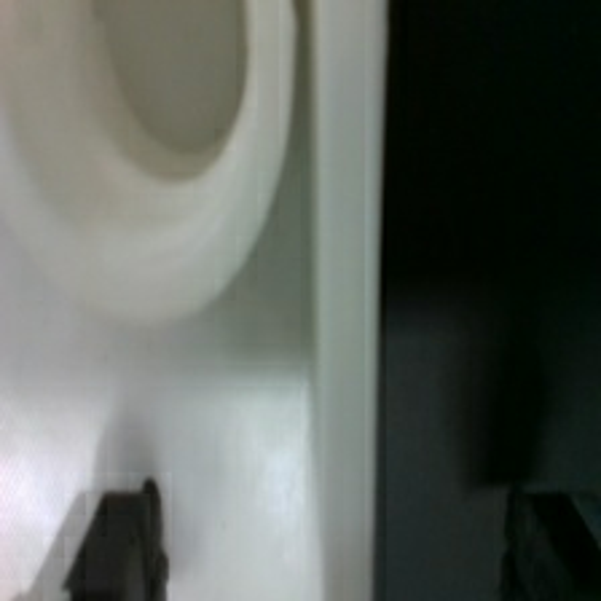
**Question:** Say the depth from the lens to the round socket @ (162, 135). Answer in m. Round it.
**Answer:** roughly 0.08 m

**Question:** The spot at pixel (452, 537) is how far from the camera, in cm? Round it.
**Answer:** roughly 10 cm

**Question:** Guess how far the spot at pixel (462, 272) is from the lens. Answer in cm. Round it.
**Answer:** roughly 9 cm

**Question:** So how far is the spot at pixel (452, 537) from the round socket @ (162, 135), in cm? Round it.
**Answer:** roughly 8 cm

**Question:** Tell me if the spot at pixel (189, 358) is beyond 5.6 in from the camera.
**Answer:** no

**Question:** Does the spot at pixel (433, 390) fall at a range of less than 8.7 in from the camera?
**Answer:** yes

